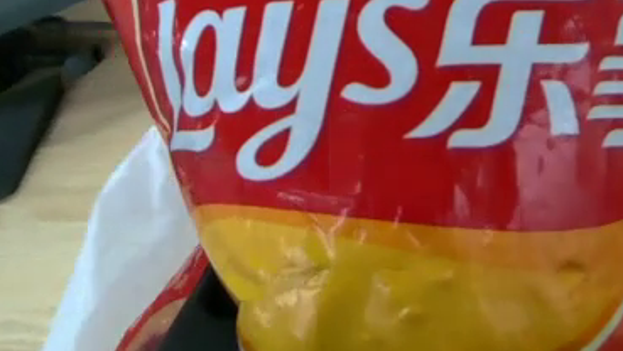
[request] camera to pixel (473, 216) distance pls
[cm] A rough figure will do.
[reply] ~6 centimetres
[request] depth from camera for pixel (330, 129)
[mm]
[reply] ~60 millimetres
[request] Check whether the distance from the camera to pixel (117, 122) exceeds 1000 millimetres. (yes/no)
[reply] No
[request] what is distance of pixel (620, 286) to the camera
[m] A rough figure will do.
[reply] ~0.06 metres
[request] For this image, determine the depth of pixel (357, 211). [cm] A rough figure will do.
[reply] ~6 centimetres
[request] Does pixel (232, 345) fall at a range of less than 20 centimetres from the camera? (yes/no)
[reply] Yes
